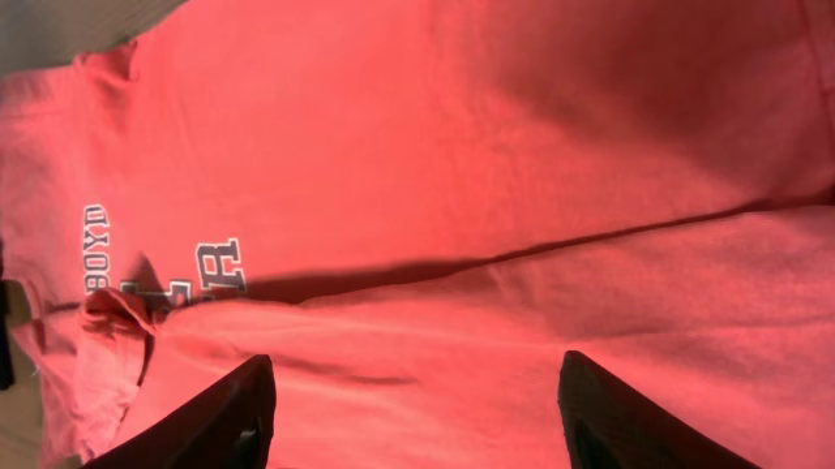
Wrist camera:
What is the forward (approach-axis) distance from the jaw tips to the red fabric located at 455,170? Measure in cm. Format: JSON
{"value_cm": 13.0}
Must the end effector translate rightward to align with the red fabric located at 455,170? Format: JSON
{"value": true}
